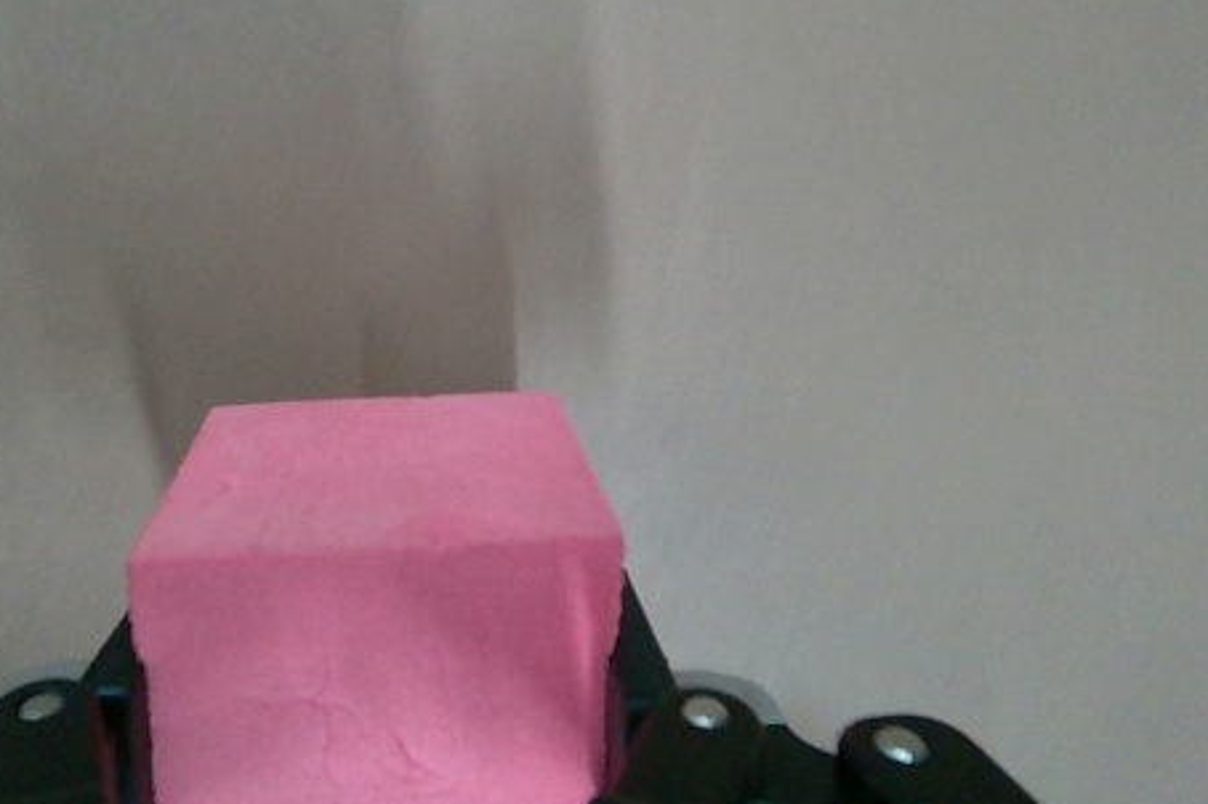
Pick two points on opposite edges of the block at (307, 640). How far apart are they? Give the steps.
Physical span ≈ 5.7 cm
Endpoints: (137, 640), (613, 640)
Apparent span = 613 − 137 = 476 px
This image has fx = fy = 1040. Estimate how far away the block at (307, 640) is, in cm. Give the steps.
Distance = focal length × physical span / apparent span = 1040 × 5.7 / 476 = 12.5 cm
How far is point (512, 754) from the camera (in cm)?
12.7
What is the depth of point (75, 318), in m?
0.193
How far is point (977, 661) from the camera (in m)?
0.221
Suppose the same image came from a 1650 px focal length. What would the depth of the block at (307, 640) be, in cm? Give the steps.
Distance = focal length × physical span / apparent span = 1650 × 5.7 / 476 = 19.8 cm
